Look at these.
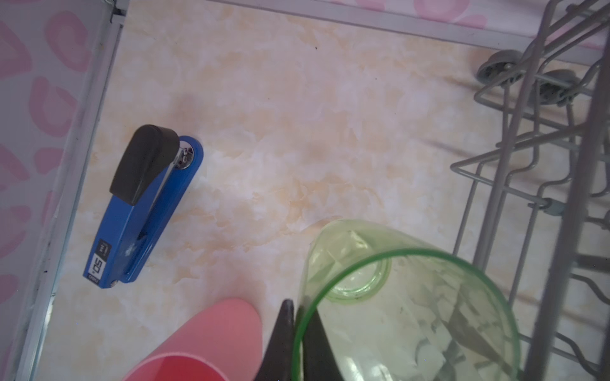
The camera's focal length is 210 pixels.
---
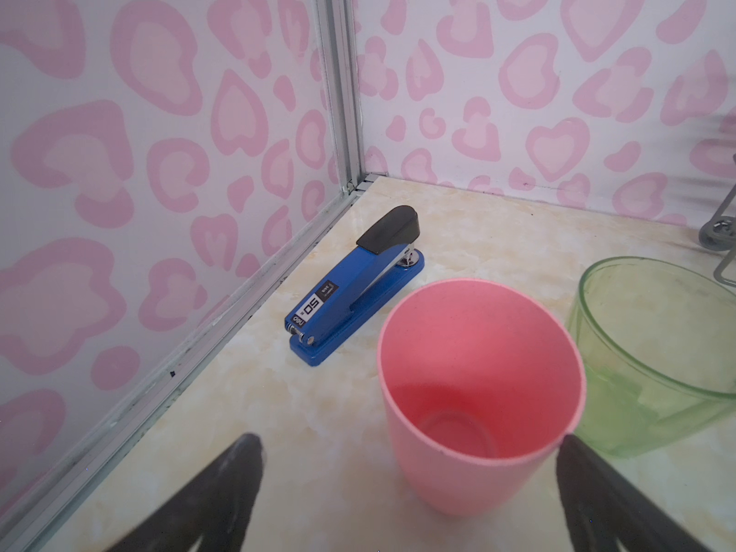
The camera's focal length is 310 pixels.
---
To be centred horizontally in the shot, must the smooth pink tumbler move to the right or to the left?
Left
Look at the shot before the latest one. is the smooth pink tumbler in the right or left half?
Left
